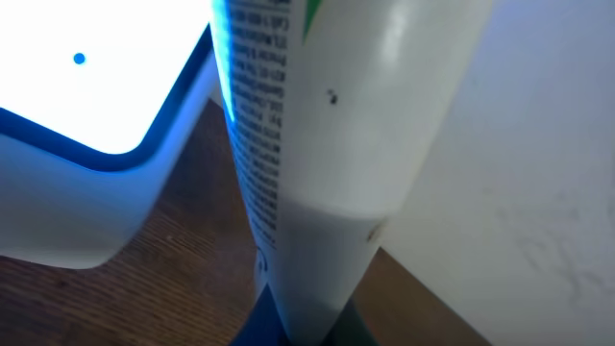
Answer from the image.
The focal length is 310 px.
How much more distant from the viewpoint is the point at [419, 250] than the point at [58, 82]?
[A] 112mm
[B] 61mm
[C] 206mm
[D] 33mm
Answer: [C]
Tell me the distance from the viewpoint to the point at [20, 153].
[A] 172mm
[B] 23mm
[C] 46mm
[D] 88mm
Answer: [D]
Which has more distance from the camera: the point at [28, 102] or the point at [500, 260]?
[A] the point at [500, 260]
[B] the point at [28, 102]
Answer: [A]
Give me the direct distance from the point at [20, 153] to the point at [144, 159].
[A] 33mm
[B] 66mm
[C] 16mm
Answer: [A]
What's the depth to the point at [144, 159]?
[A] 109mm
[B] 66mm
Answer: [A]
I'm checking: the point at [220, 123] further than 400mm from the camera?
[A] Yes
[B] No
Answer: [B]
